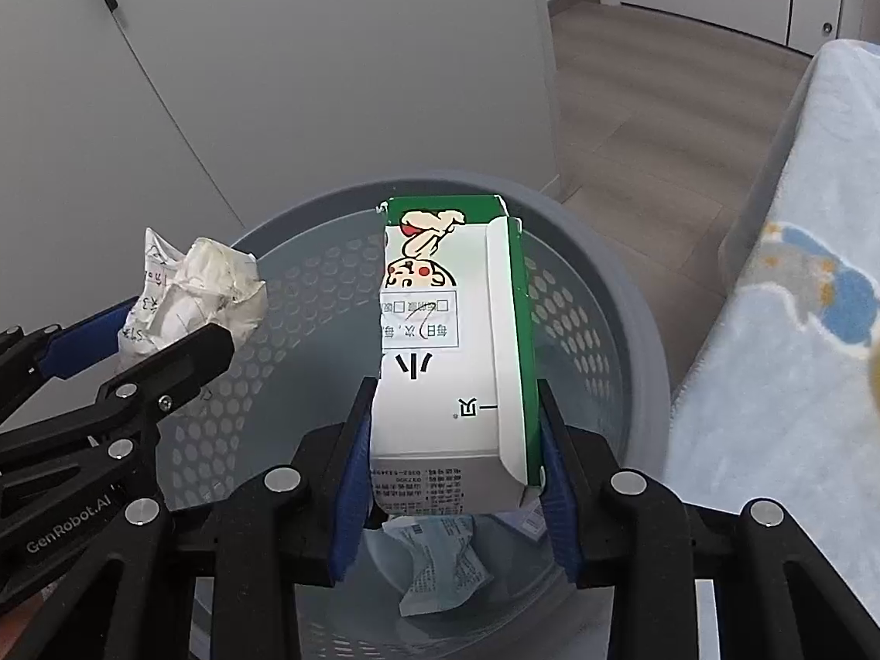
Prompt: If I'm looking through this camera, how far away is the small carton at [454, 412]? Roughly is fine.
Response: roughly 0.10 metres

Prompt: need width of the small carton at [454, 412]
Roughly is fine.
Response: roughly 0.04 metres

